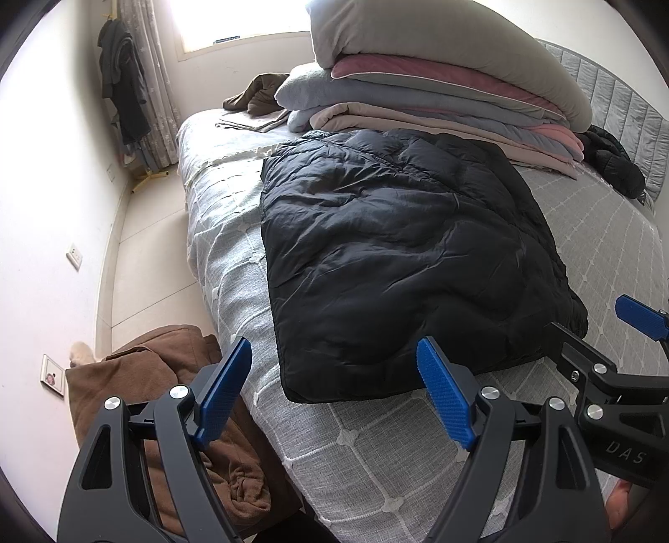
Query: Where in the image do you see any jacket, and how far from the camera (in centimeters)? (Use not visible if it's out of view.)
Result: [401, 250], 17 centimeters
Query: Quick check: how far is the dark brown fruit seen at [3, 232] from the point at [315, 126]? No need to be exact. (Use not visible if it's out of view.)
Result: not visible
Query: How far from the point at [247, 438] is the point at [450, 200]? No need to be exact.
Result: 32 centimeters or so.
